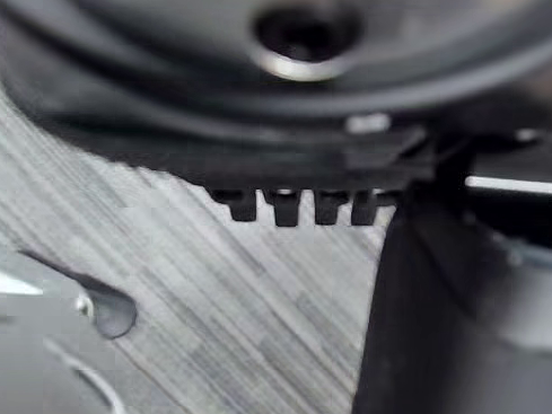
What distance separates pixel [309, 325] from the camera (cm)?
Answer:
59.7 cm
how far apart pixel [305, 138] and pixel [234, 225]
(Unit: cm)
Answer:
55.8 cm
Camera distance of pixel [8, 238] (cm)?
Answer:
51.3 cm
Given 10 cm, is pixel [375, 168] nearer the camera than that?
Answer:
yes
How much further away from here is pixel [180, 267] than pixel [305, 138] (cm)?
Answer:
51.1 cm
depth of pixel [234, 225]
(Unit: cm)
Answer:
60.4 cm
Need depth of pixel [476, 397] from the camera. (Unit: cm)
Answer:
4.0 cm
